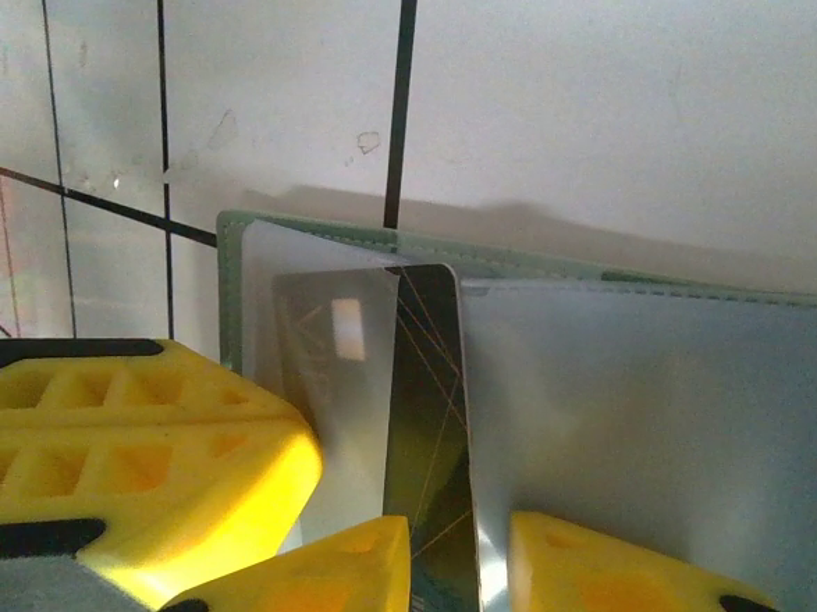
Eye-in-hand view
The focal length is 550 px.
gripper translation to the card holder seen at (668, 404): 28 millimetres right, then 32 millimetres up, then 6 millimetres back
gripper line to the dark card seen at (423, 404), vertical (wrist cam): 20 millimetres up
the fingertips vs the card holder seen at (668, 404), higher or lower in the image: lower
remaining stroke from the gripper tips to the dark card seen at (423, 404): 12 millimetres
